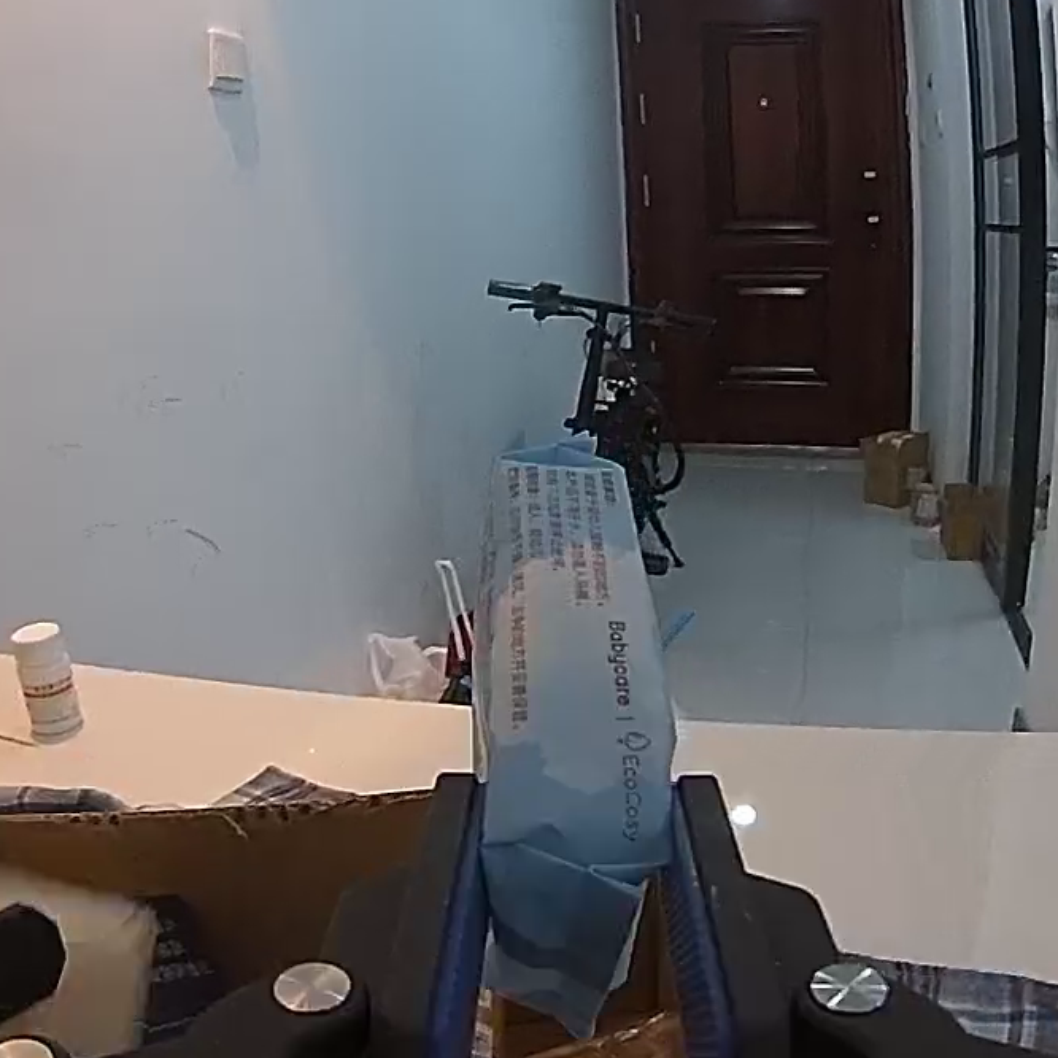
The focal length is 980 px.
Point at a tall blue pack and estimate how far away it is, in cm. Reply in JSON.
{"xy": [567, 668], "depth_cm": 12.4}
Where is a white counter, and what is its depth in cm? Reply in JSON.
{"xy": [1044, 842], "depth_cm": 36.4}
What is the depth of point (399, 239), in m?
1.863
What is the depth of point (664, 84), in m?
3.734
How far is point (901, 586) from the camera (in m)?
2.644
